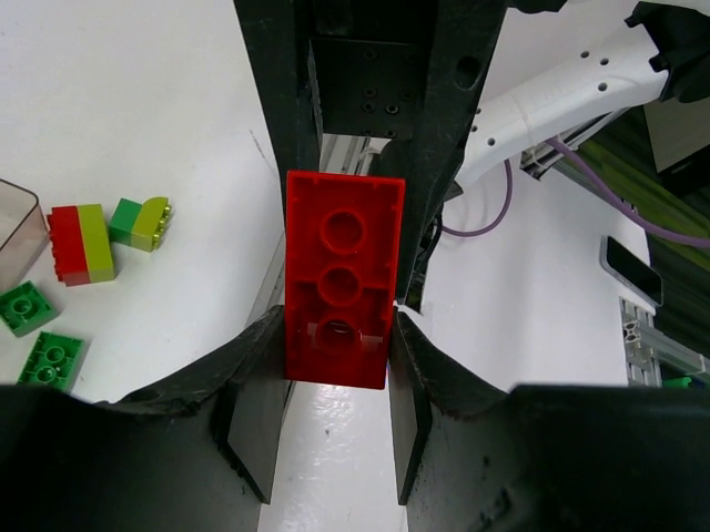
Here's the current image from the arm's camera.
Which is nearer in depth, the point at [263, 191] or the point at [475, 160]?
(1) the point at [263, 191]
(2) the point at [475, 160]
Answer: (2)
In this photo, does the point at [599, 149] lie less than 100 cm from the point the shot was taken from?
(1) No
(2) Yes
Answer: (1)
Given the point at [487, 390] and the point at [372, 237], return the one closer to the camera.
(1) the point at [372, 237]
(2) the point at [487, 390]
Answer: (2)
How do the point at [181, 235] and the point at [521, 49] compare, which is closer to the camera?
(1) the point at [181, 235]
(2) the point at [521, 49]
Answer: (1)
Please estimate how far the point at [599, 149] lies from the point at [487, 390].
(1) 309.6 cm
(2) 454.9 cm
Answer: (1)
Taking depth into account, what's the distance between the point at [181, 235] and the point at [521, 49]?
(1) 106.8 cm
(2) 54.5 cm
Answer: (2)
